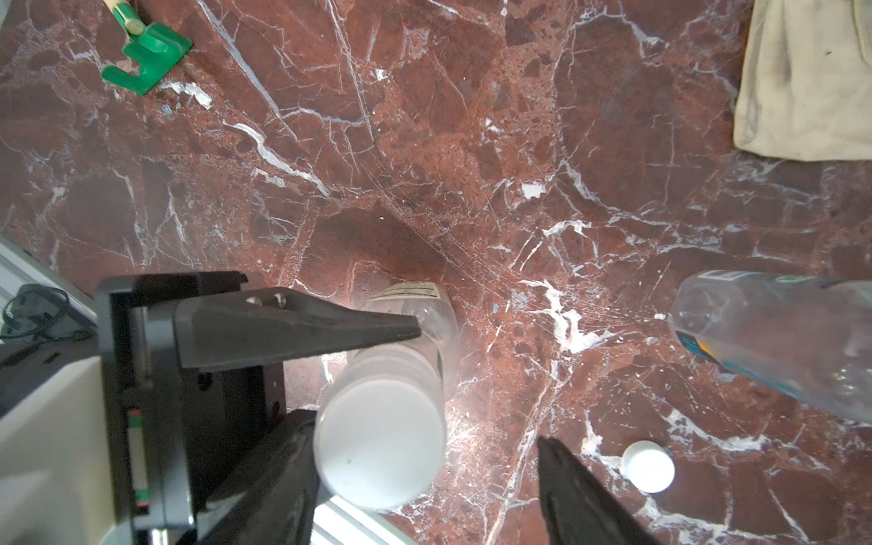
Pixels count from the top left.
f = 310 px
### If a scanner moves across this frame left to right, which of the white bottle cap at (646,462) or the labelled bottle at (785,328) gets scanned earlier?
The white bottle cap.

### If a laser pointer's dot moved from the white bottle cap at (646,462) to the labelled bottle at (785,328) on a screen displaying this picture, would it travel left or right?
Right.

